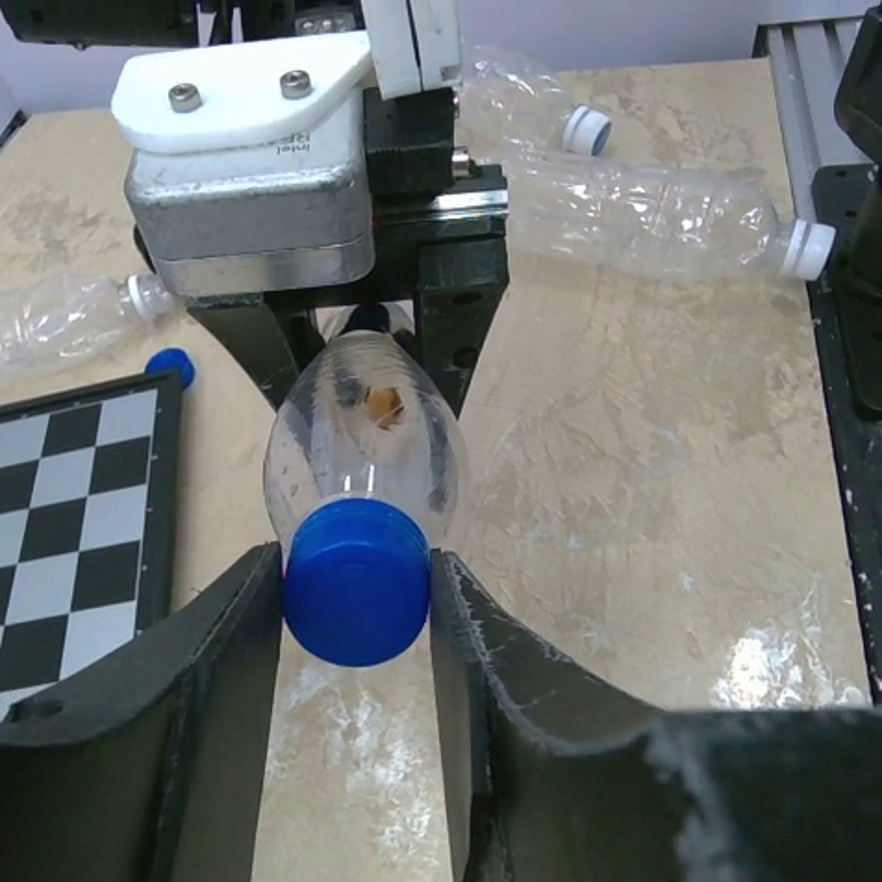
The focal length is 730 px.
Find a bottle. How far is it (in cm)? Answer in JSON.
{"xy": [367, 462], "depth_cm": 16.6}
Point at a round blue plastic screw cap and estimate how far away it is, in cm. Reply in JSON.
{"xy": [169, 360], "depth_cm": 46.6}
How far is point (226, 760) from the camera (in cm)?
10.0
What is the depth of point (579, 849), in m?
0.048
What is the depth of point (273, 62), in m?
0.135
